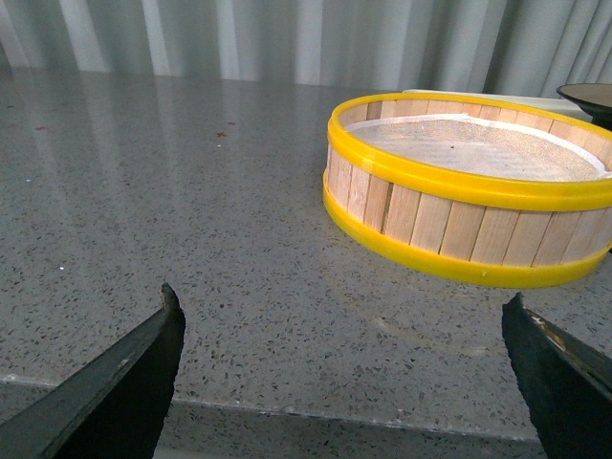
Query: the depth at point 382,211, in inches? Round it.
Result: roughly 10 in
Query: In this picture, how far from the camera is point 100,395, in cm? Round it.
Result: roughly 7 cm
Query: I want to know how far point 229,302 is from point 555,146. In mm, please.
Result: roughly 317 mm
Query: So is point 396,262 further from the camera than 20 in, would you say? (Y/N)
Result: N
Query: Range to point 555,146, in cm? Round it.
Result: roughly 34 cm
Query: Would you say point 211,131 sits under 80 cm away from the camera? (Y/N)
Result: Y
